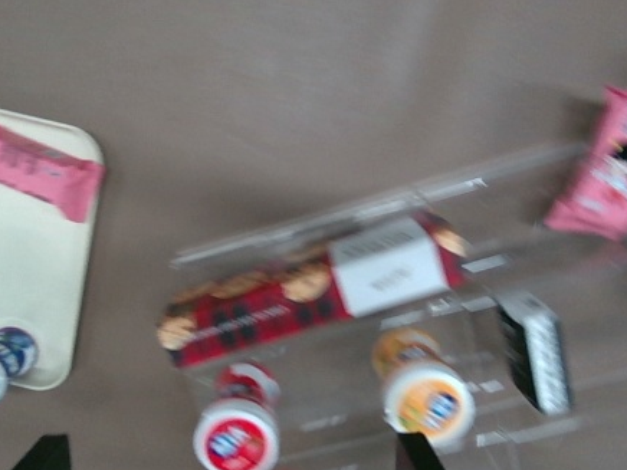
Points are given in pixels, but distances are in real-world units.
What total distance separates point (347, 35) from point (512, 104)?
159mm

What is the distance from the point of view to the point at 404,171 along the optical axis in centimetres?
51.4

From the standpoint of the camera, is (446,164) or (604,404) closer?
(446,164)

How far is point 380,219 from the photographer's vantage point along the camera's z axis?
516 millimetres

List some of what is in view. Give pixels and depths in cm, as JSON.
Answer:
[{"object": "small red-lidded cup", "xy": [236, 439], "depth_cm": 37.2}, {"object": "orange-lidded cup", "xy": [430, 400], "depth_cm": 36.9}]

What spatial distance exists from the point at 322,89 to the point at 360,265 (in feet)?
0.58

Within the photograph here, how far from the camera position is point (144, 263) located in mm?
524

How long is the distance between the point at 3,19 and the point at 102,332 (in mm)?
305

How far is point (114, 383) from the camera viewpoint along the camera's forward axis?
21.48 inches

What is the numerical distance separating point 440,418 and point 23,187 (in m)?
0.39

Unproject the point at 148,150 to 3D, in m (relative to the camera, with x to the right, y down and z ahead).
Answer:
(-0.153, -0.078, 0.504)

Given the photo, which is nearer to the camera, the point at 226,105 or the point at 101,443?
the point at 226,105

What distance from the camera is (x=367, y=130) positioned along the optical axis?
50.6 cm

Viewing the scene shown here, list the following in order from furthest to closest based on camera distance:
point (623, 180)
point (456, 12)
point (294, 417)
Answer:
point (294, 417) → point (456, 12) → point (623, 180)

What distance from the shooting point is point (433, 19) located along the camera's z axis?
49.1 centimetres

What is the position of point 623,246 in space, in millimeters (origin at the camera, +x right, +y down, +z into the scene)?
(286, 11, 532)

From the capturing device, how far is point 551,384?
400 mm

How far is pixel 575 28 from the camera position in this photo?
1.625ft
